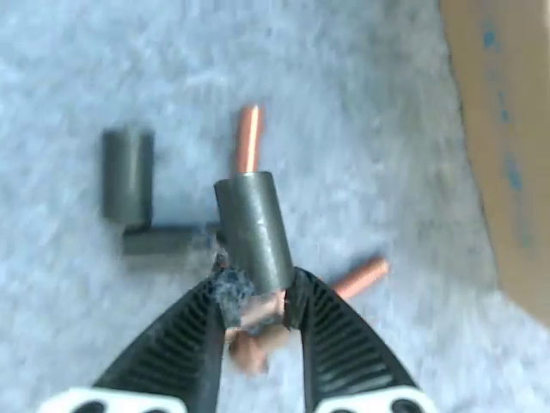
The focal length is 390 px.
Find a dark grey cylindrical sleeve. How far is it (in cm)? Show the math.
Pixel: (253, 231)
Opposite edges: (241, 174), (268, 293)
Apparent size = sqrt((268 - 241)^2 + (293 - 174)^2) = 122 px
Real size ≈ 3.1 cm
Distance from the camera = focal length * real size / apparent size = 390 * 3.1 / 122 = 9.9 cm
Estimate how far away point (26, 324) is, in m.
0.158
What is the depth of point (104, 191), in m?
0.135
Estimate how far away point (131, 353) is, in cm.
8.1
